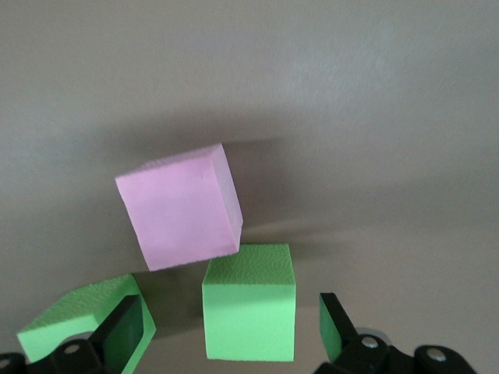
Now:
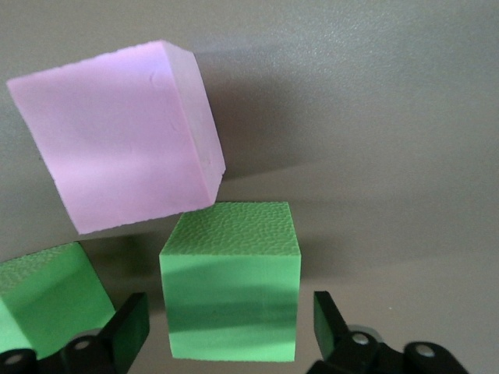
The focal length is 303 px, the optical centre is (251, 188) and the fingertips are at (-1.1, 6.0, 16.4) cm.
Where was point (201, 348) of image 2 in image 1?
[228, 351]
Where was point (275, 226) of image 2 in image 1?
[279, 263]
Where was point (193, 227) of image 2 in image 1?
[222, 265]
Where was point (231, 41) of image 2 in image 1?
[248, 135]
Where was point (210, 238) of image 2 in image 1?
[234, 272]
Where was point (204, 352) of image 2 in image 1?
[230, 354]
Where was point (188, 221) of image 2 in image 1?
[217, 260]
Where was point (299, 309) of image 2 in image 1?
[296, 322]
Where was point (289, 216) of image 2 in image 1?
[289, 255]
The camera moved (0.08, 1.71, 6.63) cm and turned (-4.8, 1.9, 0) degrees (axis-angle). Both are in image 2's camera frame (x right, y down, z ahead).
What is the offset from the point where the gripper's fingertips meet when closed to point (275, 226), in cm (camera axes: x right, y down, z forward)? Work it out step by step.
Same point in image 1: (279, 263)
Lens distortion: small, but the point shifts too little to triangulate reliably
Depth ≈ 15.2 cm
Right of the camera = (x - centre x) × depth / focal length = (275 - 251) × 15.2 / 303 = 1.2 cm
Down from the camera = (y - centre y) × depth / focal length = (226 - 188) × 15.2 / 303 = 1.9 cm
From the fingertips = (right, down, depth) - fingertips = (1.2, 1.9, 15.2) - (-1.1, 6.0, 16.4) = (2.3, -4.1, -1.2) cm
Between the fingers? no
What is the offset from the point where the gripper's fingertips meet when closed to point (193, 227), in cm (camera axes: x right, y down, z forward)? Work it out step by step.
Same point in image 1: (222, 265)
Lens distortion: small
Without the rotation = (222, 265) rotated by (4.8, -1.9, 0) degrees = (212, 239)
Parallax in x = 212 - 193 = 19 px
Pixels from centre = 212 - 251 = -39 px
Depth = (focal length × move right - pixels from centre × move ahead) / parallax = (303 × 0.08 - (-39) × 6.63) / 19 = (24.24 - (-258.57)) / 19 = 282.81 / 19 = 14.9 cm
Right of the camera = (x - centre x) × depth / focal length = (193 - 251) × 14.9 / 303 = -2.9 cm
Down from the camera = (y - centre y) × depth / focal length = (227 - 188) × 14.9 / 303 = 1.9 cm
From the fingertips = (right, down, depth) - fingertips = (-2.9, 1.9, 14.9) - (-1.1, 6.0, 16.4) = (-1.8, -4.1, -1.5) cm
Between the fingers? no
